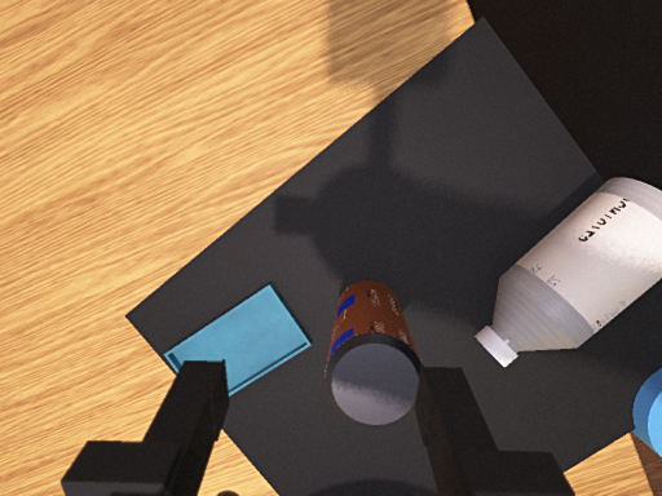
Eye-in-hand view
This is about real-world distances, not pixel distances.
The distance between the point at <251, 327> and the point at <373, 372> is 6.6in.
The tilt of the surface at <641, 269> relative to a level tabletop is 11°.
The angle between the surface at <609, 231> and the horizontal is 40°.
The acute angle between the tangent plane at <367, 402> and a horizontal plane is 0°.
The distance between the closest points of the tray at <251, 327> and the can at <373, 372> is 1.2in.
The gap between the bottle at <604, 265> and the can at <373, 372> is 2.2in.
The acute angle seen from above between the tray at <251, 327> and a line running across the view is 34°.
